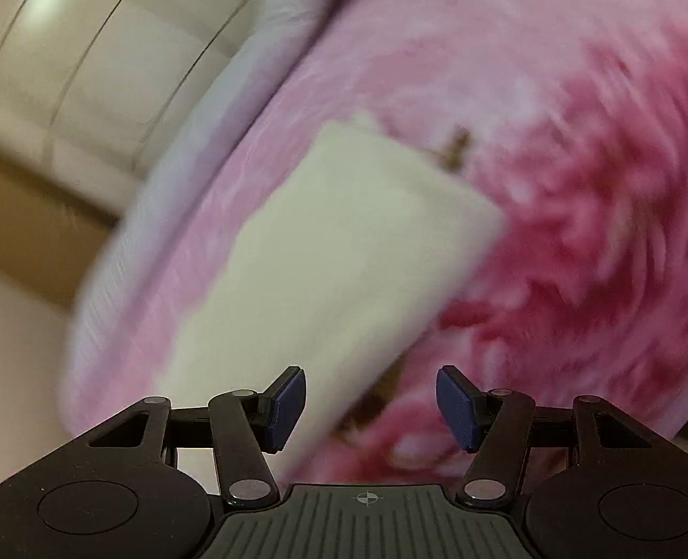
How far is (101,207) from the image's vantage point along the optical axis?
6.665 ft

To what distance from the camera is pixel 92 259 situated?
2046 mm

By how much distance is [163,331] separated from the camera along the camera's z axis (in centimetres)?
66.5

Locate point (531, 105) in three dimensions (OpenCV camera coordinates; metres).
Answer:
(0.108, -0.102, 0.200)

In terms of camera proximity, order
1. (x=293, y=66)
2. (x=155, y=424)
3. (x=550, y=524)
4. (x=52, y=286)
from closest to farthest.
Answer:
(x=550, y=524) < (x=155, y=424) < (x=293, y=66) < (x=52, y=286)

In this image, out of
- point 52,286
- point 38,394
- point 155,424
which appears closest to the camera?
point 155,424

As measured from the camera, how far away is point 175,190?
841mm

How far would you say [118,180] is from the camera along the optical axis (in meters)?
2.00

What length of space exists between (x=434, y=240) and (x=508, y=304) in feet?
0.15

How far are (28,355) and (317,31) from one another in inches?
88.20

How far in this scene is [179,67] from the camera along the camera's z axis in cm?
182.9

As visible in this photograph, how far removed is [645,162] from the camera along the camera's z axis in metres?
0.14

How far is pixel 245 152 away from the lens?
2.444 ft

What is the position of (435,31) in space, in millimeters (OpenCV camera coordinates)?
(94, -265, 361)

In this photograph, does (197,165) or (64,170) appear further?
(64,170)

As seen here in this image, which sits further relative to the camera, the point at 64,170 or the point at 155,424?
the point at 64,170

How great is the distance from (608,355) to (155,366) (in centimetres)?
65.5

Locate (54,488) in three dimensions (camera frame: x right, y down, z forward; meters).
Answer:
(-0.050, 0.035, 0.048)

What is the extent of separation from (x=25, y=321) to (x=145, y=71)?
1628mm

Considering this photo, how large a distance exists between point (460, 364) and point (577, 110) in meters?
0.15

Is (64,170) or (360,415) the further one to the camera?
(64,170)

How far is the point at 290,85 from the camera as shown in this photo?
737mm

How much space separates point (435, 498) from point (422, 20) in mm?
505
